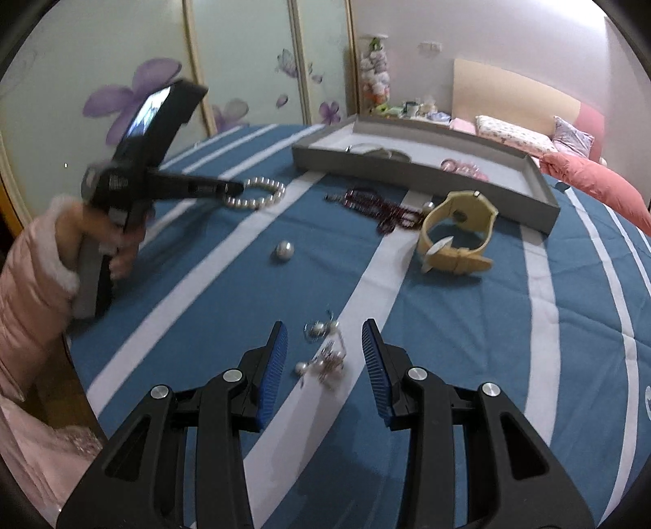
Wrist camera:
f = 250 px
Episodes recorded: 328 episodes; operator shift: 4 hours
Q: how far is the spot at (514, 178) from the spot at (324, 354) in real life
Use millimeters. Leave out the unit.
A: 363
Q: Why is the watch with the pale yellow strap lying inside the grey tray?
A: The watch is not inside the tray; it is lying on the striped cloth in front of it.
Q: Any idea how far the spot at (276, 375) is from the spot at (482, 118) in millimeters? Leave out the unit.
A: 2107
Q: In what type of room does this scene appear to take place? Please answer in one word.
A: Bedroom
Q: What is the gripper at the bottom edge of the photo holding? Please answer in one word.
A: Nothing
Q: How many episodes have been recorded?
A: 328 episodes
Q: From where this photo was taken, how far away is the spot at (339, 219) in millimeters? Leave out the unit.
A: 223
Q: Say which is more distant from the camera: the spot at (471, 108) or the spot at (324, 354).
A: spot at (471, 108)
